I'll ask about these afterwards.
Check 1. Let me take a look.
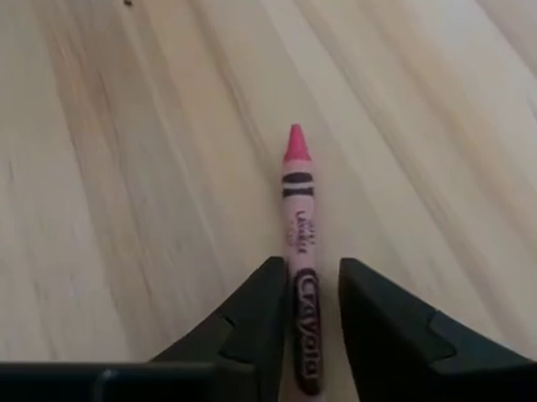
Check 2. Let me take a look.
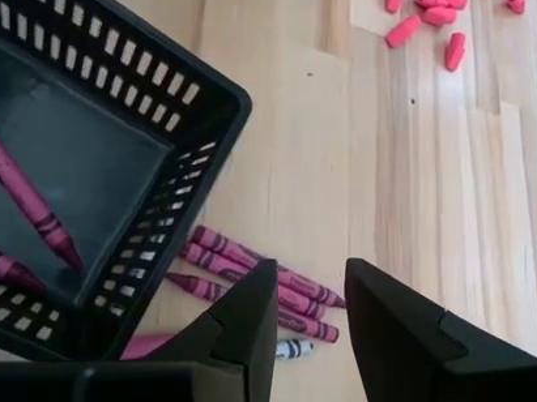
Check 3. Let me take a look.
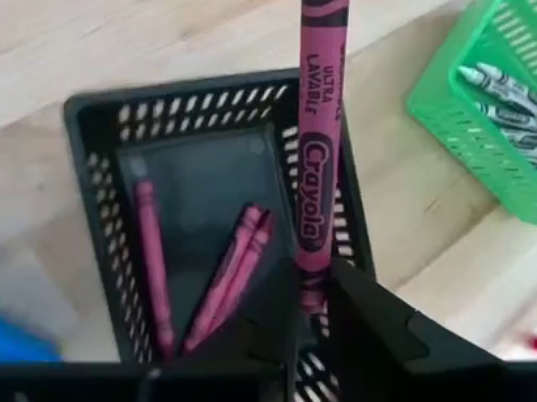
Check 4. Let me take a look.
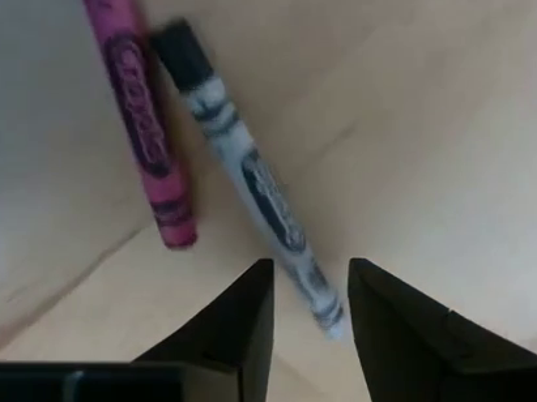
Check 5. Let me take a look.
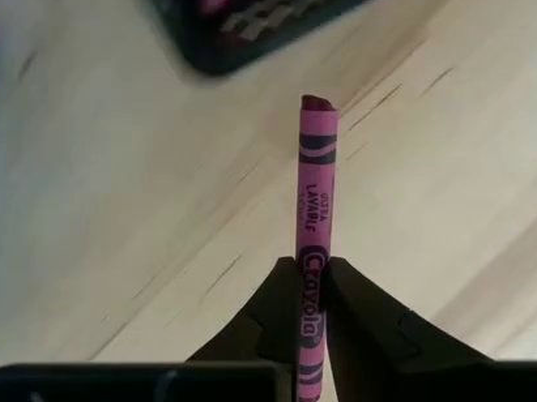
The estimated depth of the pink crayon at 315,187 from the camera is 102 millimeters.
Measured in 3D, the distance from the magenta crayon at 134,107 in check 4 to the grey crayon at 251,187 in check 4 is 30 millimeters.
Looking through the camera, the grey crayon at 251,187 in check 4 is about 97 millimeters away.
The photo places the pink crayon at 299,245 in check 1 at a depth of 107 millimeters.
